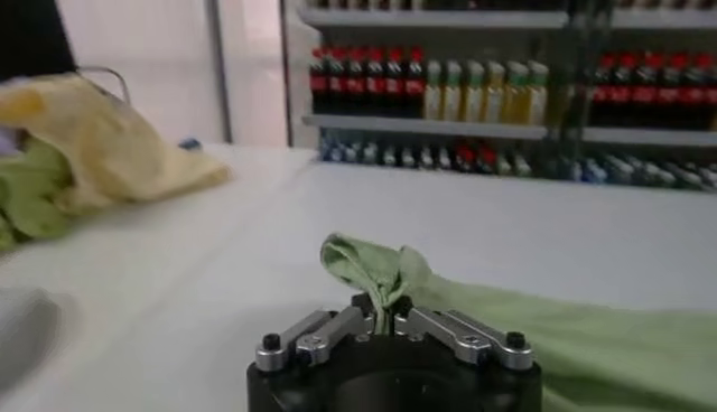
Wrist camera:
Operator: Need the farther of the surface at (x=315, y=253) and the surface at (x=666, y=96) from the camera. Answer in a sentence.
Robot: Between the surface at (x=666, y=96) and the surface at (x=315, y=253), the one that lies farther from the camera is the surface at (x=666, y=96).
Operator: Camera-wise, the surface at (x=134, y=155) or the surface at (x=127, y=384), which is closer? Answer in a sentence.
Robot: The nearer to the camera, of the surface at (x=134, y=155) and the surface at (x=127, y=384), is the surface at (x=127, y=384).
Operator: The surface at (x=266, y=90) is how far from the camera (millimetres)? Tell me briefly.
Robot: The surface at (x=266, y=90) sits 2176 mm from the camera.
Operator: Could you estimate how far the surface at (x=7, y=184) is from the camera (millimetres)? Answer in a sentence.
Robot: The distance from the camera to the surface at (x=7, y=184) is 368 mm.
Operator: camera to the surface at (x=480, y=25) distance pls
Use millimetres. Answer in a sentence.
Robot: In this image, the depth of the surface at (x=480, y=25) is roughly 1239 mm.
